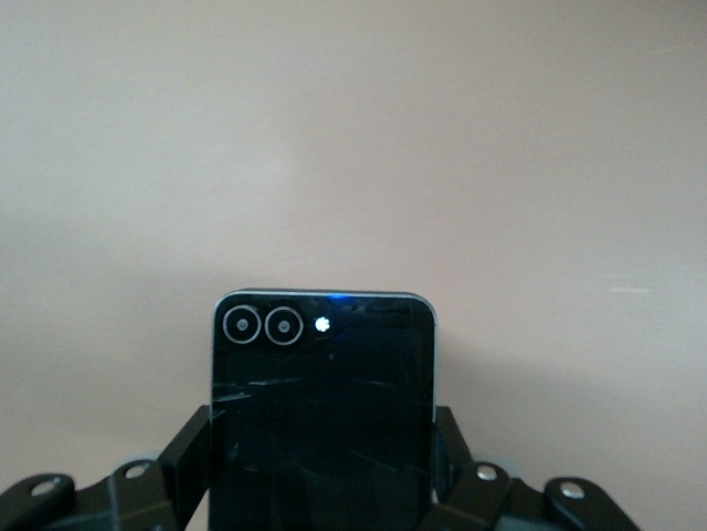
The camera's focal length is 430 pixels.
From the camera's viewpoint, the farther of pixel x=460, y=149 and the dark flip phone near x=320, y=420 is pixel x=460, y=149.
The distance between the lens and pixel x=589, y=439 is 9.0 in.
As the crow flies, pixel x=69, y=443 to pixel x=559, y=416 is 10.0 in.
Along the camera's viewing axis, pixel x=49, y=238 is 8.4 in out.
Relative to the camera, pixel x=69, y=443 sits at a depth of 8.4 in.
